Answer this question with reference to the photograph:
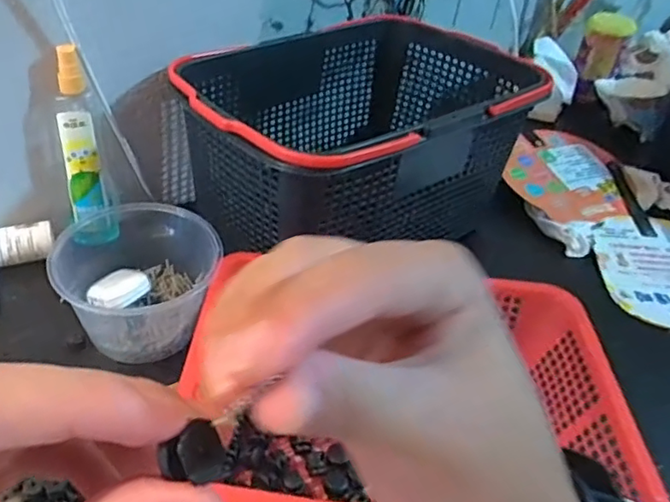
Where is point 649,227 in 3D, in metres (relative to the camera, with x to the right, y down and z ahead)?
(0.362, -0.032, 0.761)

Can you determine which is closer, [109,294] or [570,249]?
[109,294]

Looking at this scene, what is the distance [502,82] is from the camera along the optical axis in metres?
0.67

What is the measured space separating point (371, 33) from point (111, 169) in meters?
0.36

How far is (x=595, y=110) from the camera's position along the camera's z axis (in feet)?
3.43

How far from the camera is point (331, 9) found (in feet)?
2.59

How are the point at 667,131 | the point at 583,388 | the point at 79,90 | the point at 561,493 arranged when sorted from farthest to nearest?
the point at 667,131
the point at 79,90
the point at 583,388
the point at 561,493

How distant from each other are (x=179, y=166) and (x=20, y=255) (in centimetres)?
20.5

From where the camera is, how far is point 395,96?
0.78m

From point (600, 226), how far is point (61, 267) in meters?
0.61

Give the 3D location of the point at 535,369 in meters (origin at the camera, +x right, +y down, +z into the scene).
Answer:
(0.161, 0.096, 0.531)

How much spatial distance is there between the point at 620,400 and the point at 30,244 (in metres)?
0.52

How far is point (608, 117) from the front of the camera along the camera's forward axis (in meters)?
1.02

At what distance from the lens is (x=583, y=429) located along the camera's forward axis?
45.6 cm

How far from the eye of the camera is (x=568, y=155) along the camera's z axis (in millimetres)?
814

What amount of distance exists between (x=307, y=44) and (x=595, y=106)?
0.59 metres

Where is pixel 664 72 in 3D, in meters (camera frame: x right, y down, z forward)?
(0.507, -0.286, 1.000)

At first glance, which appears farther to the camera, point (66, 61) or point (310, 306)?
point (66, 61)

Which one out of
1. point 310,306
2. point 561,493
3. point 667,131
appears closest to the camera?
point 310,306

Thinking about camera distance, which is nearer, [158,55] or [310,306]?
[310,306]

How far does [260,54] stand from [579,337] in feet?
1.38

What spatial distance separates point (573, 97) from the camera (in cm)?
106.9

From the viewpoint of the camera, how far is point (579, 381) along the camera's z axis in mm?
475
